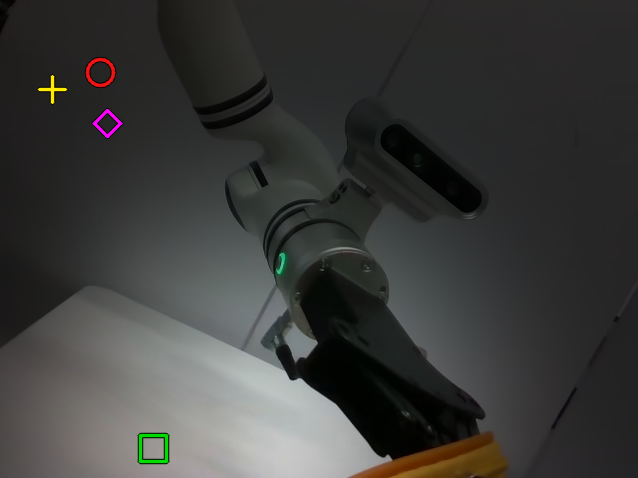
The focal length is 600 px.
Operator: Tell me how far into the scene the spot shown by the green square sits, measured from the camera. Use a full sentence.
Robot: Seen from the camera, the spot shown by the green square lies at a depth of 46.6 cm.
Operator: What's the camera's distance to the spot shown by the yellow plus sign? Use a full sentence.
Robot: The camera is separated from the spot shown by the yellow plus sign by 67.6 cm.
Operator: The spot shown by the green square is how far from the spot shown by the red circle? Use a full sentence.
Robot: The direct distance between the spot shown by the red circle and the spot shown by the green square works out to 42.4 cm.
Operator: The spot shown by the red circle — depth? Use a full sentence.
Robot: In this image, the depth of the spot shown by the red circle is roughly 67.8 cm.
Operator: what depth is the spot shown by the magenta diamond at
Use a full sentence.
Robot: The z-distance from the camera to the spot shown by the magenta diamond is 69.0 cm.
